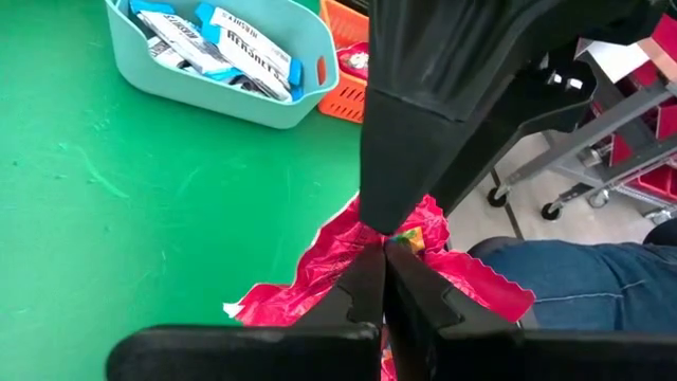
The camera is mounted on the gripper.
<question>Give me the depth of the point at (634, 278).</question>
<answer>19.4 in</answer>
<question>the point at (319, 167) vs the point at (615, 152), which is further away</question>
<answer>the point at (615, 152)</answer>
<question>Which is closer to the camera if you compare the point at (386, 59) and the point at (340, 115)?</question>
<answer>the point at (386, 59)</answer>
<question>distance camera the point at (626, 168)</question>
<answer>77.8 in</answer>
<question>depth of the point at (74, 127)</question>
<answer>7.9 in</answer>
